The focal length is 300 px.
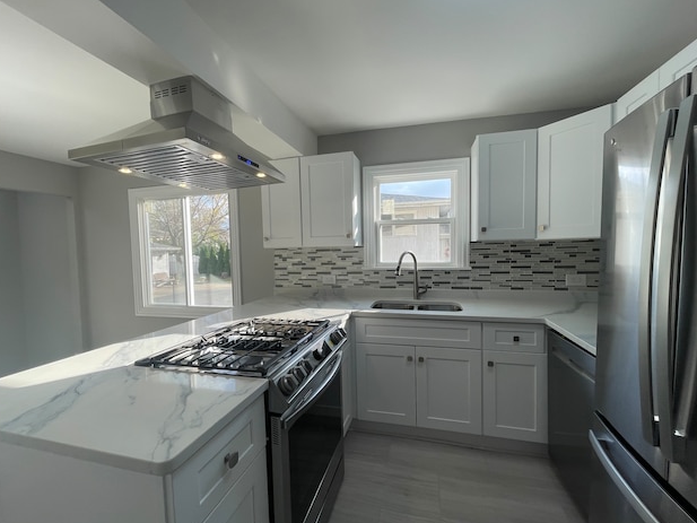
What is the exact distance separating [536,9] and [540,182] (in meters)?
1.10

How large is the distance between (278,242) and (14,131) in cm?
223

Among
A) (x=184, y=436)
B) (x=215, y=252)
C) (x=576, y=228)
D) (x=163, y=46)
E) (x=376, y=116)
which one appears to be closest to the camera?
(x=184, y=436)

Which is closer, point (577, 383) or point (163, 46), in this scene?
point (163, 46)

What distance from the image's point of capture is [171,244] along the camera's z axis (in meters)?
3.36

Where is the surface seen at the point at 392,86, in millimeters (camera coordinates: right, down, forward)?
(292, -1167, 2009)

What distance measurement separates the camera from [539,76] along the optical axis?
193 centimetres

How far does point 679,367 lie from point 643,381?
110 millimetres

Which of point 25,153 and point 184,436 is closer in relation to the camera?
point 184,436

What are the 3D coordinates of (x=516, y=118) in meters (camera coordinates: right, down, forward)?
(1.37, -1.17, 2.48)

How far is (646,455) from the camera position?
0.83m

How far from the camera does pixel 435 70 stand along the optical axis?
1.84 meters

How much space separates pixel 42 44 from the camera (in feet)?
4.44

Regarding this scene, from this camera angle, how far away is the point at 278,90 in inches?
79.6

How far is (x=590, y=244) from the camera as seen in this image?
234 cm

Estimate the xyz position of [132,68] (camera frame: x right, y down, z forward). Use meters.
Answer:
(-0.94, -0.84, 1.29)

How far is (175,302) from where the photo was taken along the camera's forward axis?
133 inches

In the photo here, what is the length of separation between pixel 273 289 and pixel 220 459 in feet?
7.32

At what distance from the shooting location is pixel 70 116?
7.03 feet

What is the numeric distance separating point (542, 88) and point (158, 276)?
3974mm

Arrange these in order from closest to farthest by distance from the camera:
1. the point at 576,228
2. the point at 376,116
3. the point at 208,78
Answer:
the point at 208,78 → the point at 576,228 → the point at 376,116

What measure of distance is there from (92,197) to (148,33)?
321 cm

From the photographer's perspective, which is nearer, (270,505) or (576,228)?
(270,505)
